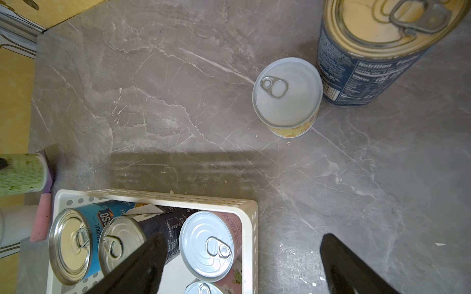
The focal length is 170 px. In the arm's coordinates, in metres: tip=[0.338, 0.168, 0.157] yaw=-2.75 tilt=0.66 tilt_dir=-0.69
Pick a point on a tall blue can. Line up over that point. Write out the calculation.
Tall blue can: at (377, 51)
Spot straight below the gripper: (276, 198)
Gap right in the image ≈ 0.088 m
Gap up in the image ≈ 0.118 m
Image right, in the arm's axes = (cos(yaw), sin(yaw)) = (cos(-2.75), sin(-2.75)) = (-0.924, -0.382)
Image up, in the arm's axes = (-sin(yaw), cos(yaw)) = (0.382, -0.924)
Move = gap right * image right + gap up * image up = 0.088 * (-0.924, -0.382) + 0.118 * (0.382, -0.924) = (-0.036, -0.143) m
New position = tip + move = (0.338, 0.168) + (-0.036, -0.143) = (0.302, 0.025) m
Distance to move = sqrt((-0.036)^2 + (-0.143)^2) = 0.147 m
Already lined up (within 0.02 m)? 0.147 >= 0.02, so no
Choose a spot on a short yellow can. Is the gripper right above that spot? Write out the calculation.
Short yellow can: at (286, 93)
Spot straight below the gripper: (276, 198)
Gap right in the image ≈ 0.021 m
Gap up in the image ≈ 0.117 m
Image right, in the arm's axes = (cos(yaw), sin(yaw)) = (cos(-2.75), sin(-2.75)) = (-0.924, -0.382)
Image up, in the arm's axes = (-sin(yaw), cos(yaw)) = (0.382, -0.924)
Move = gap right * image right + gap up * image up = 0.021 * (-0.924, -0.382) + 0.117 * (0.382, -0.924) = (0.025, -0.116) m
New position = tip + move = (0.338, 0.168) + (0.025, -0.116) = (0.363, 0.052) m
Distance to move = sqrt(0.025^2 + (-0.116)^2) = 0.119 m
Lined up (within 0.02 m)? 0.119 >= 0.02, so no
